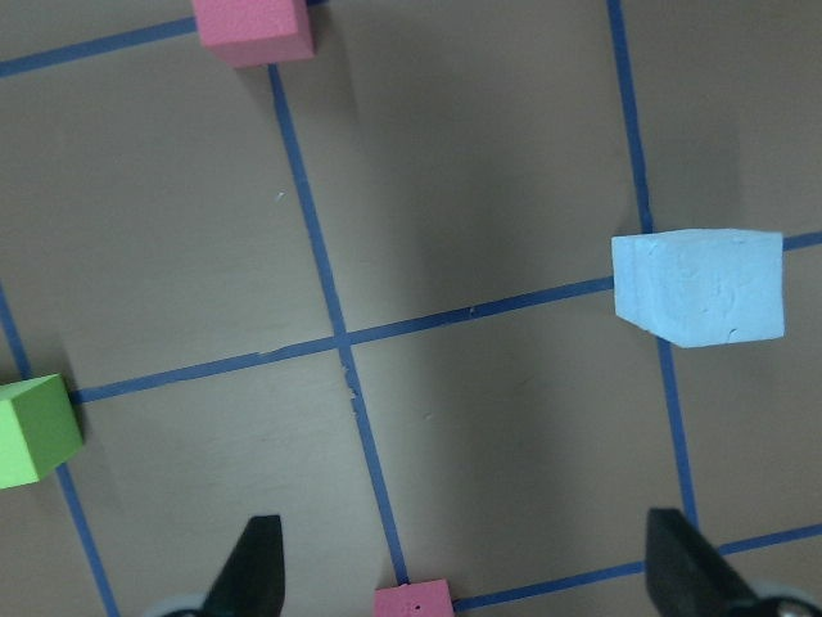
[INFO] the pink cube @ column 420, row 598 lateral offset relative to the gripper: left: 1.0 cm
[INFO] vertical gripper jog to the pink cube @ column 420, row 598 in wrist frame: down: 20.3 cm
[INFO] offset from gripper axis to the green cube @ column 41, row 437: left: 27.8 cm / down: 6.2 cm
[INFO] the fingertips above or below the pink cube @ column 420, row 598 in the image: above
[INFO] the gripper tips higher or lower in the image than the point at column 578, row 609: higher
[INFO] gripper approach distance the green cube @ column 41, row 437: 25.3 cm
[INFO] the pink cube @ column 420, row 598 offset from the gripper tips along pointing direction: 28.8 cm
